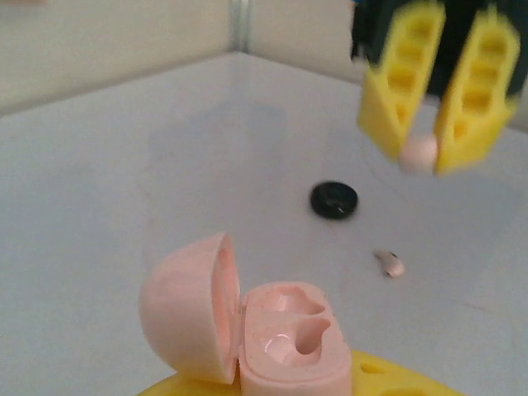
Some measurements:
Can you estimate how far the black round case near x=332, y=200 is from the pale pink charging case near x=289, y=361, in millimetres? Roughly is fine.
306
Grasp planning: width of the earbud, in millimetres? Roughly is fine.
14
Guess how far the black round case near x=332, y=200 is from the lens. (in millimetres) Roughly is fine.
369
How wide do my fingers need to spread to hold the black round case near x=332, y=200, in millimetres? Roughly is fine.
48
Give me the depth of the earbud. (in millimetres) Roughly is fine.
151
